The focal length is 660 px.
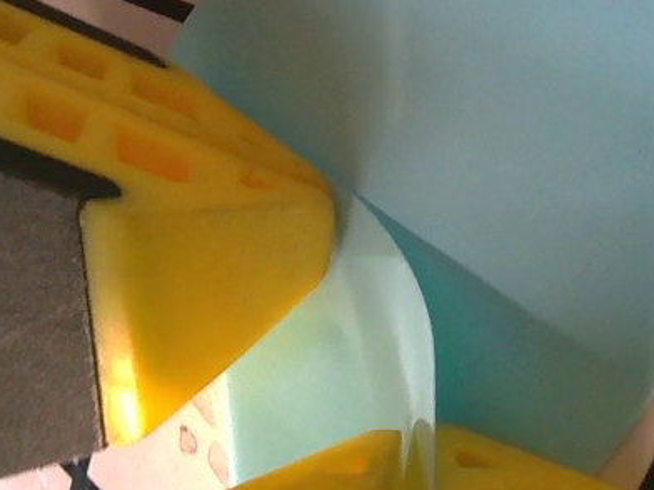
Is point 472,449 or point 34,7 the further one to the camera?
point 34,7

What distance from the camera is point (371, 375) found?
9.9cm

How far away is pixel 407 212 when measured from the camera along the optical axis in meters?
0.096

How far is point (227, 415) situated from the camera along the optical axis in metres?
0.121

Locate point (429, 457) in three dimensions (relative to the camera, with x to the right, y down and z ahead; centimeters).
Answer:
(1.3, 2.6, 8.0)

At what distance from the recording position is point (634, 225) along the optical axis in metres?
0.076

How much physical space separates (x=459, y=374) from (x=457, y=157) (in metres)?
0.030

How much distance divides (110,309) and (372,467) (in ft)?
0.114

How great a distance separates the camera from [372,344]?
9.9cm

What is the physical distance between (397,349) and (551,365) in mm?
23

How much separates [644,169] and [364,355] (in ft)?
0.158

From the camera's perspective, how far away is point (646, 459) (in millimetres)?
77

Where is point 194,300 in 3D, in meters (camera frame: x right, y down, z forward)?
(-0.016, 0.007, 0.082)

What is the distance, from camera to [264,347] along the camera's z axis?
0.371ft

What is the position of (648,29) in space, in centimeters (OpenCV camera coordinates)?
(3.8, -2.6, 7.4)

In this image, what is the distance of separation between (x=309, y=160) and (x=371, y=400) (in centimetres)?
3.9

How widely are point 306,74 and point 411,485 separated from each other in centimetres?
6.5

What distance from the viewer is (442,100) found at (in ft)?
0.302

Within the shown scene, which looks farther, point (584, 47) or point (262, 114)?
point (262, 114)

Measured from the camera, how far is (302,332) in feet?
0.352

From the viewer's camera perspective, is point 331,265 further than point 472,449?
Yes
